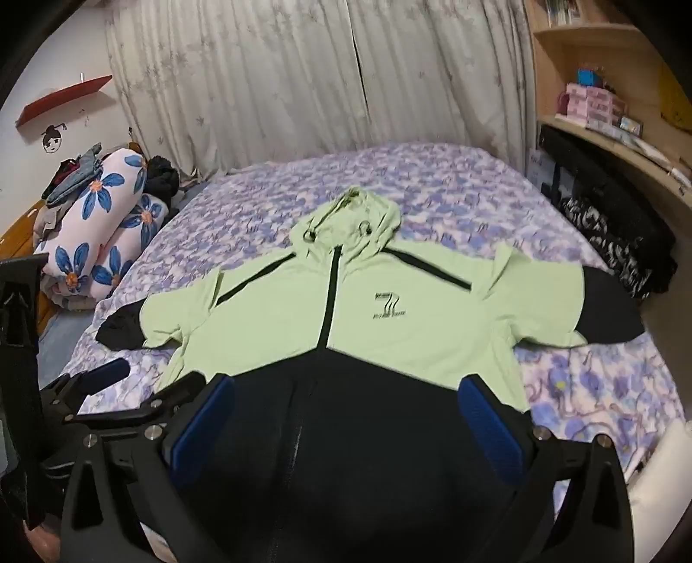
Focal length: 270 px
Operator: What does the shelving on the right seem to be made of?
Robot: It seems to be made of light-coloured wood or a wood-look board.
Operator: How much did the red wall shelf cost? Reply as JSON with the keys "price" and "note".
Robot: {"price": null, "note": "The photo can't show what the shelf cost."}
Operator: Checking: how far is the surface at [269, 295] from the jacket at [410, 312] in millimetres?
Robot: 262
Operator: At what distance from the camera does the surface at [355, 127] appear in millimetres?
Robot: 1183
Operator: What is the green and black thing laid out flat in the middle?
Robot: A hooded jacket
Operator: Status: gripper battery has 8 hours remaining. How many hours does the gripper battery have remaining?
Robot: The gripper battery has 8 hours remaining.
